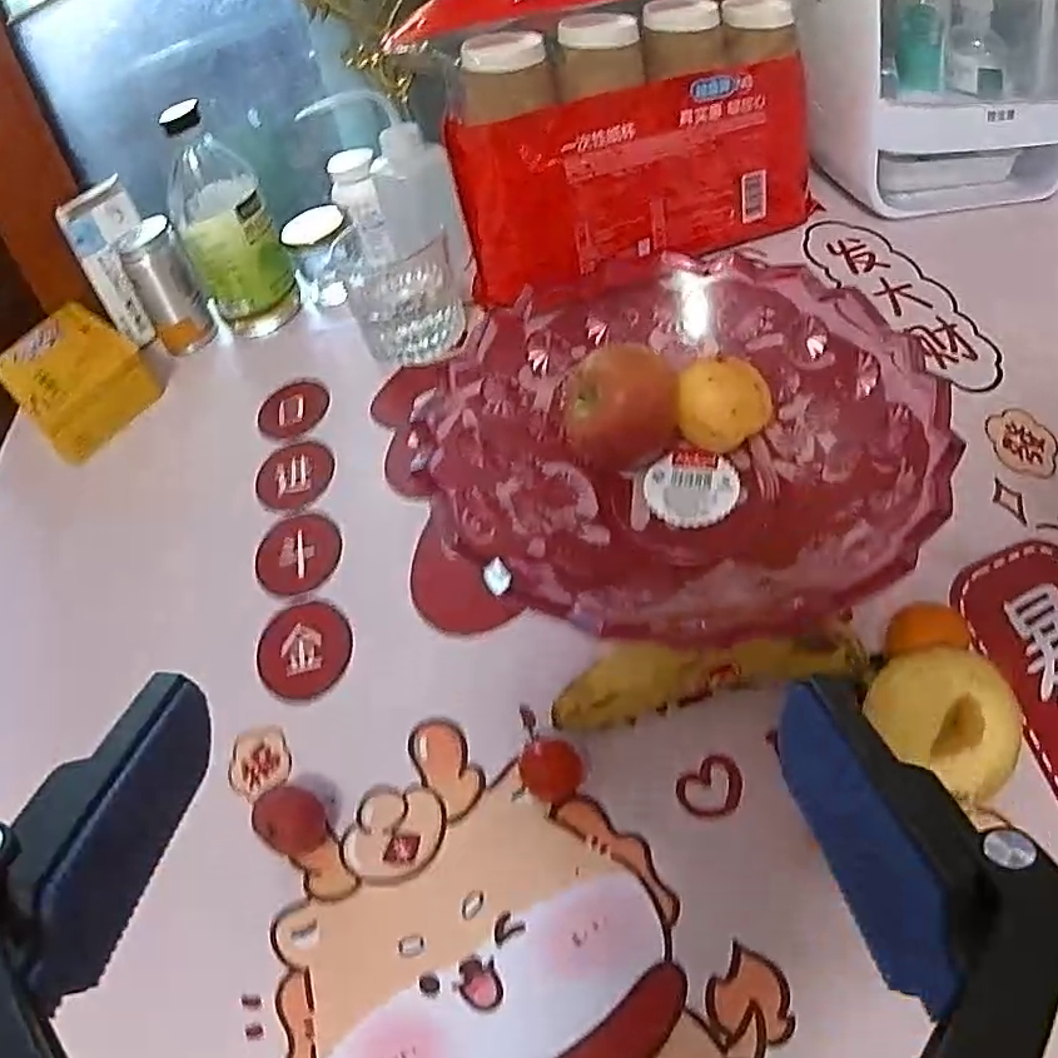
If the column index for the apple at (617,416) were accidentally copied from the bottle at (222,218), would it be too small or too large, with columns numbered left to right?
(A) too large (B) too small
B
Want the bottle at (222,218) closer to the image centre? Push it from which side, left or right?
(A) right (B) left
B
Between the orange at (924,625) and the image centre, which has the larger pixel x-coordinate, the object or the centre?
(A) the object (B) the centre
A
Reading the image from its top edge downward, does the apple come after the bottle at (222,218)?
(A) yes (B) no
A
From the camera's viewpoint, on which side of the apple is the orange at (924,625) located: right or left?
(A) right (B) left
A
